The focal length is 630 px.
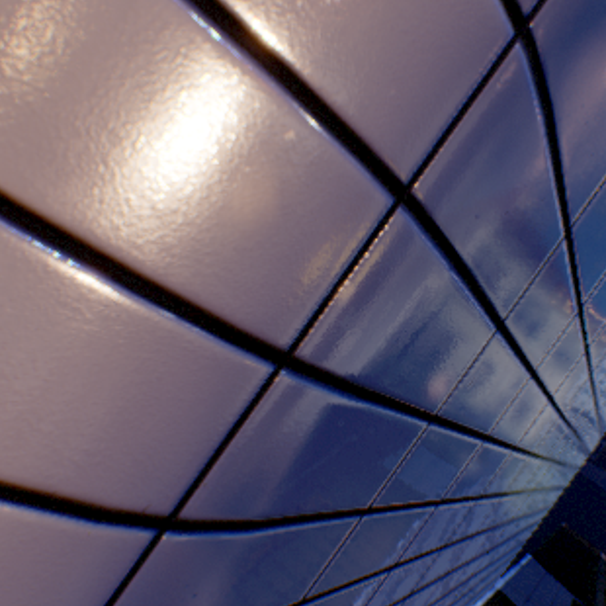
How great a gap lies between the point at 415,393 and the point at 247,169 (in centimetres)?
71

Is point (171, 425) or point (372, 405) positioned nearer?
point (171, 425)

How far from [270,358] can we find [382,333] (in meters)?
0.23

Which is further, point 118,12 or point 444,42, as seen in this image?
point 444,42

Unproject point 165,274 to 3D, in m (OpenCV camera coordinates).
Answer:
(-0.15, -0.03, 0.73)

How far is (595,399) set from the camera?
4.34 m

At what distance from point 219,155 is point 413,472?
3.81 ft

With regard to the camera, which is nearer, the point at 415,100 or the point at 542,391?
the point at 415,100

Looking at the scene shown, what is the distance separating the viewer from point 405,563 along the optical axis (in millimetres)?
2272

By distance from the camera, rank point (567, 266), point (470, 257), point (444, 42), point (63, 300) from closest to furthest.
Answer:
point (63, 300) < point (444, 42) < point (470, 257) < point (567, 266)

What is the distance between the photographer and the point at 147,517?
854 millimetres

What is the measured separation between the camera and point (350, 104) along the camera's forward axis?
75 cm

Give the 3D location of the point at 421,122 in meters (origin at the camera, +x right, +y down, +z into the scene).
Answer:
(0.16, -0.23, 0.81)

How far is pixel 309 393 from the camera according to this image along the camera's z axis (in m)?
0.94

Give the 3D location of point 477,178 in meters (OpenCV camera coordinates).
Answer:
(0.27, -0.19, 0.95)

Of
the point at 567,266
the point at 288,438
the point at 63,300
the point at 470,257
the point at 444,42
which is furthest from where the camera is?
the point at 567,266

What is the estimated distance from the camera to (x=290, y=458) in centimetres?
101

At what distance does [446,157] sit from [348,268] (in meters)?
0.21

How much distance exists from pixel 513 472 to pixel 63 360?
289 centimetres

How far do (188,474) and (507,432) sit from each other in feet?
5.88

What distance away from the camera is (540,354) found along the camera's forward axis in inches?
78.7

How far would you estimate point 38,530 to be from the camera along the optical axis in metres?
0.78

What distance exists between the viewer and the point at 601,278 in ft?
6.73
